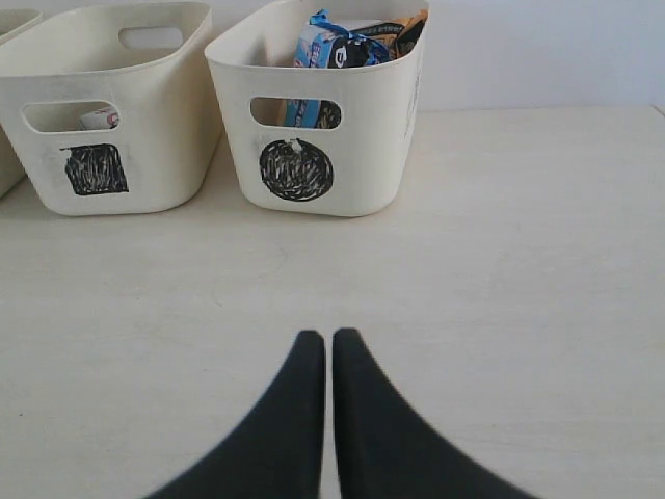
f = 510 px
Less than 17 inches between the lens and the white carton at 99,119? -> no
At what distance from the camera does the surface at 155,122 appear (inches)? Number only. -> 17.1
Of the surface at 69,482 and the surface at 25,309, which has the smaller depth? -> surface at 69,482
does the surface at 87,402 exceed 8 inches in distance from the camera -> yes
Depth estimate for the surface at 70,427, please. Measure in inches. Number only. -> 12.1
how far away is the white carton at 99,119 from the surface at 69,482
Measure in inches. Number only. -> 15.6
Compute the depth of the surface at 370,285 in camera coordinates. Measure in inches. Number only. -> 15.6
